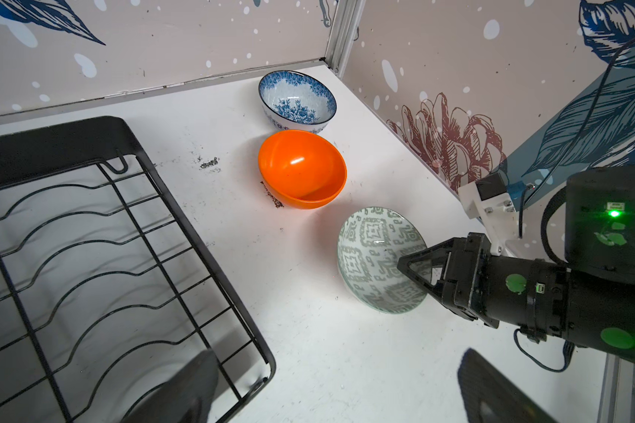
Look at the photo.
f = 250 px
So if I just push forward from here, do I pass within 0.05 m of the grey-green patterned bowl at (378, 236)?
No
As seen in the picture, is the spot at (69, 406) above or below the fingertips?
Below
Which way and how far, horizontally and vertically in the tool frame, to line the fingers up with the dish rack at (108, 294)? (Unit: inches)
Left: 8.4 in, then down: 3.1 in
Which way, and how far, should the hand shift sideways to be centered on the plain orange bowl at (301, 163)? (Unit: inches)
Left: 1.9 in
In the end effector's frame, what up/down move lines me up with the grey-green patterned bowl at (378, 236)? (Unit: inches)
Down: 3.3 in
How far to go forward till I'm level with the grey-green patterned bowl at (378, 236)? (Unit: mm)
229 mm
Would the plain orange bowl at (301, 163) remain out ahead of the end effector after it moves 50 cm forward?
No
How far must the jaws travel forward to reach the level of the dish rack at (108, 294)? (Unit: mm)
117 mm
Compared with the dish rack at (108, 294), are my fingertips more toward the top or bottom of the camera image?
Bottom
